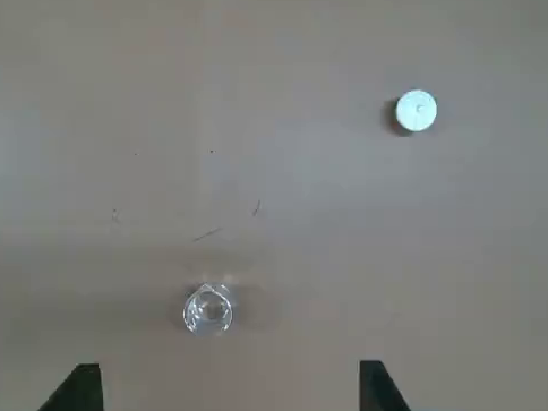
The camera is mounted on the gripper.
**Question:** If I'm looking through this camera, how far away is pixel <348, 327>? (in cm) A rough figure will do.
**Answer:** 60

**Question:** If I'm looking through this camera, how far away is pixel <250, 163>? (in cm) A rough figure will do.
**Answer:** 60

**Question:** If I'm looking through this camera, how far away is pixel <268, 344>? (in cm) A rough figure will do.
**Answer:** 60

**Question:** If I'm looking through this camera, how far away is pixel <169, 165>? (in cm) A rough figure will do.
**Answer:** 60

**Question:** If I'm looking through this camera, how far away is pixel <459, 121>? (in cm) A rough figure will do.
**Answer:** 60

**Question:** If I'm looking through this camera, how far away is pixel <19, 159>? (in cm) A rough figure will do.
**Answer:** 59

